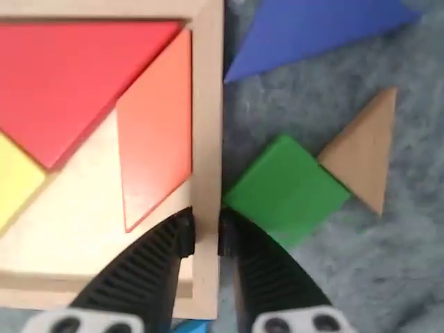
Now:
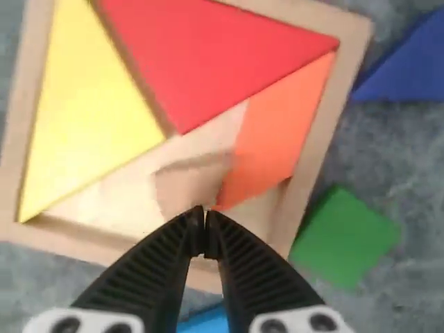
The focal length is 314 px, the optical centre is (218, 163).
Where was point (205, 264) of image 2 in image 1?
hidden
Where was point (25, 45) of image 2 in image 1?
out of view
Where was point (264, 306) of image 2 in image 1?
on the gripper
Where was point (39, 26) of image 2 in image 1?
out of view
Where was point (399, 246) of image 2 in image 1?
[354, 220]
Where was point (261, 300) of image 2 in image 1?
on the gripper
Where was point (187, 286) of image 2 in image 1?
hidden
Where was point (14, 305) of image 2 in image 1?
out of view
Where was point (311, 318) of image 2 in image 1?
on the gripper
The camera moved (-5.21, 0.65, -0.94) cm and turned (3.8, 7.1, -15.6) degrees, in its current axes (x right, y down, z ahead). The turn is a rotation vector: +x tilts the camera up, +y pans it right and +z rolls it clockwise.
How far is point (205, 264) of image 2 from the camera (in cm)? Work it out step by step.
Same point in image 1: hidden, so can't triangulate
Depth by eye ≈ 14.2 cm
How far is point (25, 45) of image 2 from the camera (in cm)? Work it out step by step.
Same point in image 1: out of view, so can't triangulate
Depth by eye ≈ 11.9 cm
